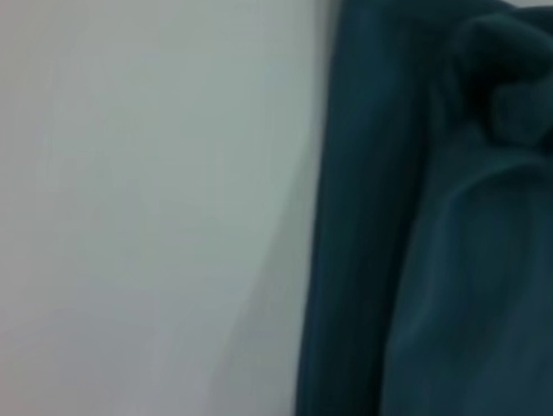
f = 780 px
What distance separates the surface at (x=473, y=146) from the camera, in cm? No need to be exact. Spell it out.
twenty-five centimetres

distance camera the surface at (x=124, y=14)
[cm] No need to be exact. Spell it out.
twenty-one centimetres

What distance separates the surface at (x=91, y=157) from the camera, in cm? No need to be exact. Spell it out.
twenty centimetres

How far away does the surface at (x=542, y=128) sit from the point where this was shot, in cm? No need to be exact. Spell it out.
twenty-four centimetres

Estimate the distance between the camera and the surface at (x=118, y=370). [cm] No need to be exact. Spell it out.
nineteen centimetres

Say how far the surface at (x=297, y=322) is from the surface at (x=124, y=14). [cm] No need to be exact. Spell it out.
ten centimetres

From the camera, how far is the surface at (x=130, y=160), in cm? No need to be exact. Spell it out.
twenty centimetres

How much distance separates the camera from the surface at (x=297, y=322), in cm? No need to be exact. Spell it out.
twenty-two centimetres

